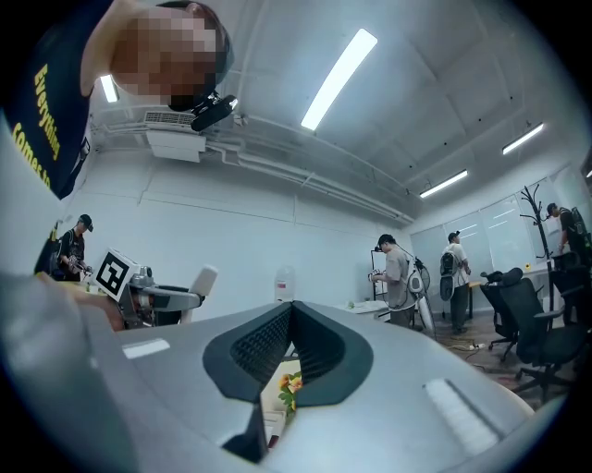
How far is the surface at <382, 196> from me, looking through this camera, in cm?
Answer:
359.3 cm
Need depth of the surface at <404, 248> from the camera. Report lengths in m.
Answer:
3.785 m
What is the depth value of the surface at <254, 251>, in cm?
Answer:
201.9 cm
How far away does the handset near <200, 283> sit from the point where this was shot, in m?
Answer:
0.212 m
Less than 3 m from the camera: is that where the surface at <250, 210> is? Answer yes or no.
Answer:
yes
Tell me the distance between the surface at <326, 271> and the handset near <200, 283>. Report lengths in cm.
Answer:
238.4 cm
